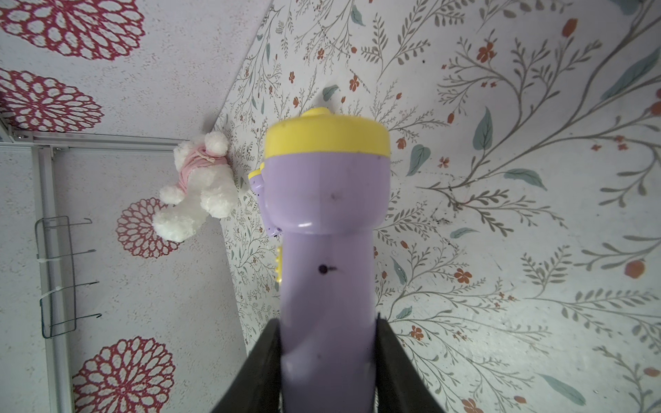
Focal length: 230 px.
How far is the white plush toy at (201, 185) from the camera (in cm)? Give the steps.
Real size ≈ 23.8 cm
Edges: (188, 238), (215, 131)
Size in pixels = √((215 - 188)² + (238 - 131)²) = 110 px
Depth = focal length × real size / size in pixels = 230 × 23.8 / 110 = 49.8 cm
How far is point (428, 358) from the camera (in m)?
0.255
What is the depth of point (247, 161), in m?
0.544
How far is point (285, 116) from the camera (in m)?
0.411
